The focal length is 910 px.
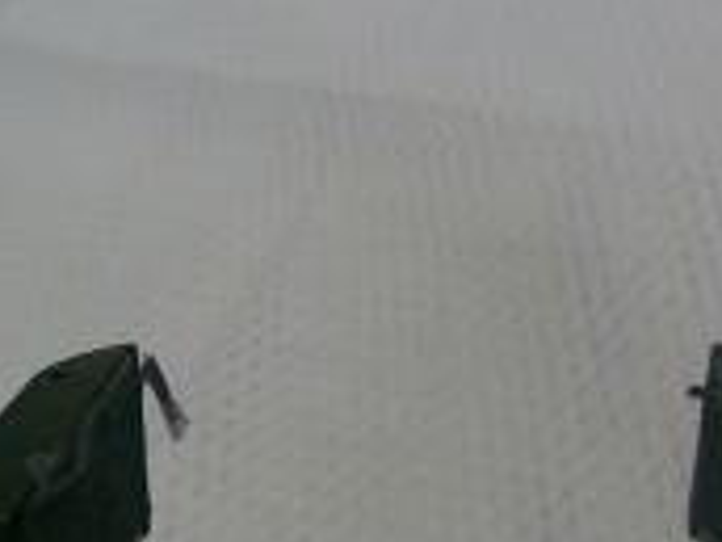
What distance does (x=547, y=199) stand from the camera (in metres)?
0.278

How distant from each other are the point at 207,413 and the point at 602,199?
0.132 meters

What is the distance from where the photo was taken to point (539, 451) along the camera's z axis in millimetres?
229

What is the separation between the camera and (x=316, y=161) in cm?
30.4

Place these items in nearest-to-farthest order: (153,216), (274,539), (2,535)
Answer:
(2,535) < (274,539) < (153,216)

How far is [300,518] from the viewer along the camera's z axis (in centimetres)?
22.8

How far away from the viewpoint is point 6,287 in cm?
29.2

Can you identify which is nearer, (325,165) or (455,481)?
(455,481)

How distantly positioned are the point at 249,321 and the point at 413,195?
0.214 feet

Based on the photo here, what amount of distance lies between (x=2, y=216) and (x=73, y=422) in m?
0.250

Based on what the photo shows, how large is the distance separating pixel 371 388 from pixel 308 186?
0.079 metres

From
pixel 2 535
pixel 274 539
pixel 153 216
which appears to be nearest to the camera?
pixel 2 535

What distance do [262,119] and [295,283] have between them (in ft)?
0.242

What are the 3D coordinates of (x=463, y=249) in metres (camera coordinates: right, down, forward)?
(0.030, -0.006, 0.272)

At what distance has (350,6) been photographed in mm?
351

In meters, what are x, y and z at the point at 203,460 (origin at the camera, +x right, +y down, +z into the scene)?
(-0.043, 0.051, 0.242)

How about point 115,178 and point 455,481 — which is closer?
point 455,481

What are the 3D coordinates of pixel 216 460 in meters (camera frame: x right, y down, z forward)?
(-0.039, 0.051, 0.241)

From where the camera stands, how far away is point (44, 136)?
1.095 feet

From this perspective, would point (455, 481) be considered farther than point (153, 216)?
No

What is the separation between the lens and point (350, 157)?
303 mm

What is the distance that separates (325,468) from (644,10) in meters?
0.197

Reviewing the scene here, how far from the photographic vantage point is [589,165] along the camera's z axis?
11.17 inches
